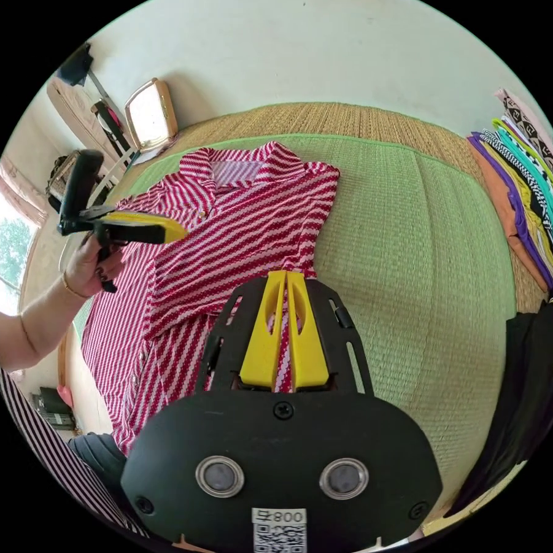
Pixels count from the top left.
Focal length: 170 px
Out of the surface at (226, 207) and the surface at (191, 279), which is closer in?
surface at (191, 279)
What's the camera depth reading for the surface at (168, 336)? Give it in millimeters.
187
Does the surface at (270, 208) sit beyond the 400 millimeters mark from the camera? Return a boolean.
False
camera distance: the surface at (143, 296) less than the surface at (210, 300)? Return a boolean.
False
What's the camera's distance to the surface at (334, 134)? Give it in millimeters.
265
